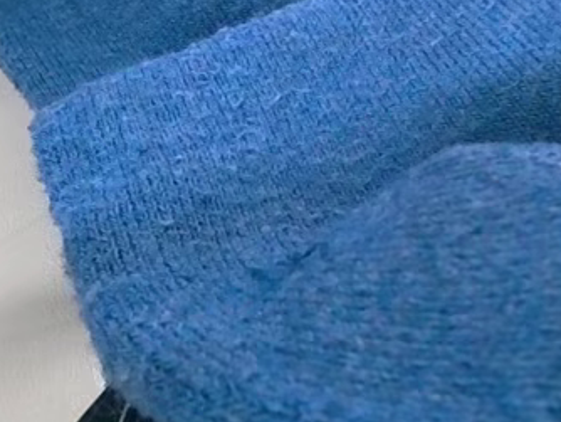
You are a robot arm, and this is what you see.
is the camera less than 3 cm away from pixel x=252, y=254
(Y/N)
N
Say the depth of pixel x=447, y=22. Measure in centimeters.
7.6 cm
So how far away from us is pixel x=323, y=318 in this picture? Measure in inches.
2.3 in
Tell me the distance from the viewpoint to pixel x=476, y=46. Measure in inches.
2.9 in
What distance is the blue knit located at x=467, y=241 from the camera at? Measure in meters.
0.057 m
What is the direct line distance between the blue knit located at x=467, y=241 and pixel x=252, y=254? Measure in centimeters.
2.2 cm
